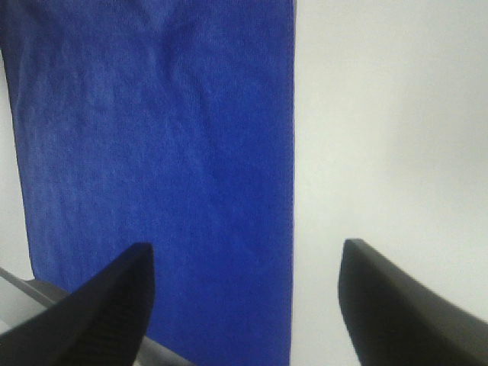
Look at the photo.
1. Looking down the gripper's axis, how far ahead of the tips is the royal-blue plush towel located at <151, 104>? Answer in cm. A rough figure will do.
22 centimetres.
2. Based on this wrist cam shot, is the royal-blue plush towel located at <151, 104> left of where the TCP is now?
Yes.
